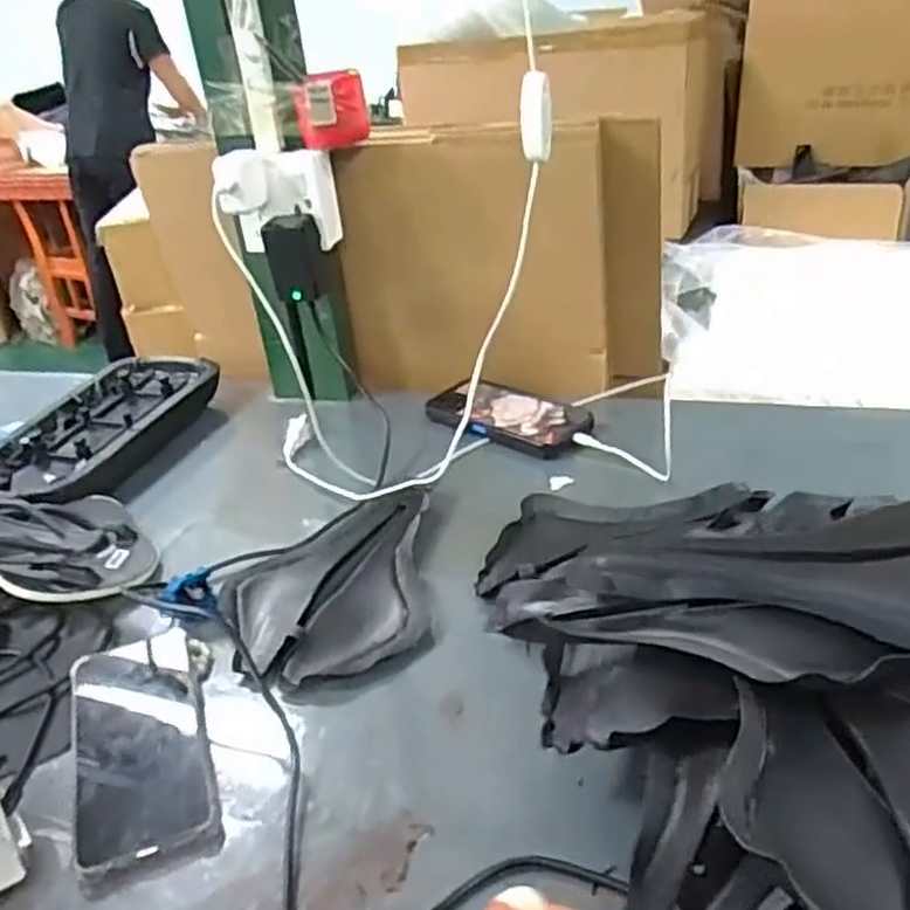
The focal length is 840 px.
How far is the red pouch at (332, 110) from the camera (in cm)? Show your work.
Opposite edges: (323, 72), (339, 149)
True span ≈ 7.2 cm
Span in the image = √((339 - 323)² + (149 - 72)²) = 79 px
Distance from the camera = focal length × true span / span in the image = 840 × 7.2 / 79 = 76.6 cm
